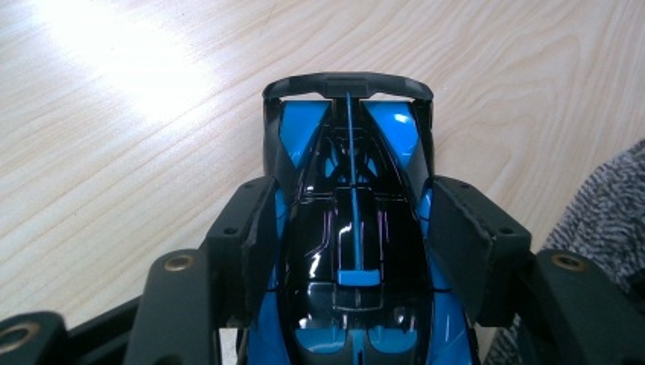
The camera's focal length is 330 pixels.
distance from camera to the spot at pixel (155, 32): 21 cm
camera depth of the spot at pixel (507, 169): 15 cm
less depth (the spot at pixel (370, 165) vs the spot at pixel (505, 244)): the spot at pixel (505, 244)
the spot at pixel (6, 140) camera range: 16 cm
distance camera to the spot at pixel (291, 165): 10 cm
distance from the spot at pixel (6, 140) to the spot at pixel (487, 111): 24 cm
